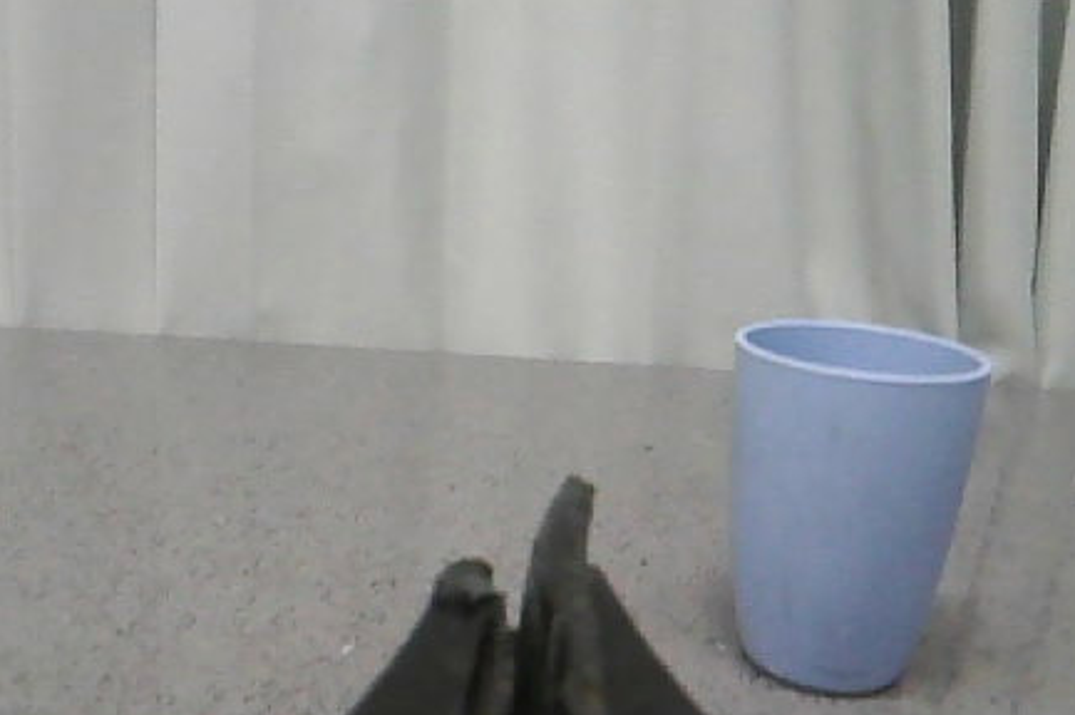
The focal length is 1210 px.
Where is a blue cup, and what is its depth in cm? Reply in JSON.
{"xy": [857, 433], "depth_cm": 35.4}
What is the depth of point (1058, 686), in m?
0.403
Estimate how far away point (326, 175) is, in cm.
76.9
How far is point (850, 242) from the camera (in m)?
0.789
